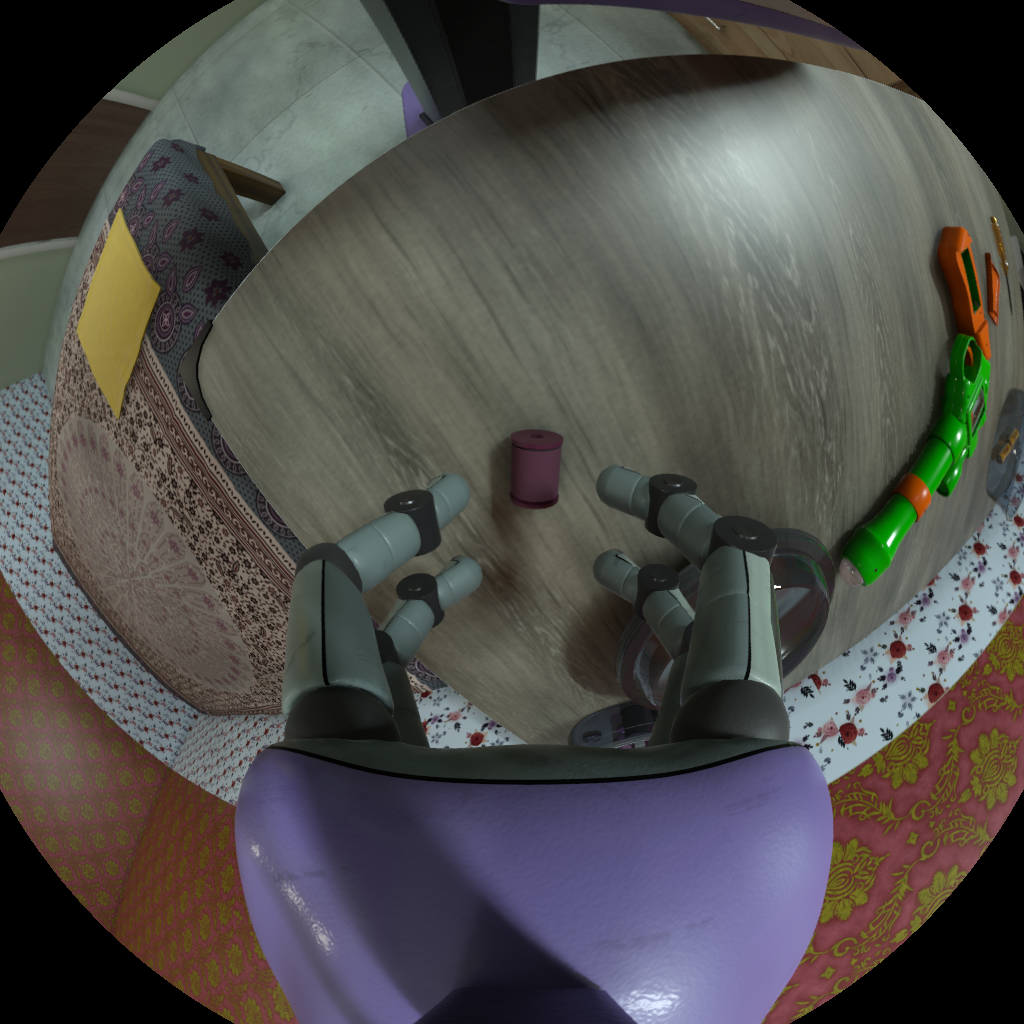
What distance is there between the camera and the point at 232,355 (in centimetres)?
14.9

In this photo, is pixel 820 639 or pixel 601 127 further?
pixel 820 639

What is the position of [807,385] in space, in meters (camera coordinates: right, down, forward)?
(0.177, -0.076, 0.148)

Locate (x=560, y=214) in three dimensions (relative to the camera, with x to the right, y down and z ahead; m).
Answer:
(0.022, -0.136, 0.119)

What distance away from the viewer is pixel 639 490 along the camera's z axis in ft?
0.351

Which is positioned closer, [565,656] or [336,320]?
[336,320]

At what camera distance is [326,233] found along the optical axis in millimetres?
121

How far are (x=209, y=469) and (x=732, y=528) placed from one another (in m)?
0.677

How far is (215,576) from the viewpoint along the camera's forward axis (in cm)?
56.1

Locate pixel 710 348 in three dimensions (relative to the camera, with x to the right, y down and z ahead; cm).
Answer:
(10.1, -8.3, 14.6)

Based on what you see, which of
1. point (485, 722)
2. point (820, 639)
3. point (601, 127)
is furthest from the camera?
point (485, 722)

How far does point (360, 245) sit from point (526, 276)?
0.277ft

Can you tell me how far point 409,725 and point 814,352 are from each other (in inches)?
10.26

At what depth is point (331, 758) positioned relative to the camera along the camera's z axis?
3.0 cm

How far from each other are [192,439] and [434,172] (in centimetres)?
58.9

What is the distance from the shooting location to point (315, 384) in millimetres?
161

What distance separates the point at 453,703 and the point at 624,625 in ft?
1.762

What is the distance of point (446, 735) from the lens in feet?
1.867

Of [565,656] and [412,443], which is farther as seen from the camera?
[565,656]

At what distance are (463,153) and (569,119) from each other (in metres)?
0.056

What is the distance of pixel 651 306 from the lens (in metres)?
0.139

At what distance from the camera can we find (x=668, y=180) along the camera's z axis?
0.340 ft

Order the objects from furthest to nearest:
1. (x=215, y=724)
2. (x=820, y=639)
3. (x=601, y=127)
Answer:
(x=215, y=724)
(x=820, y=639)
(x=601, y=127)
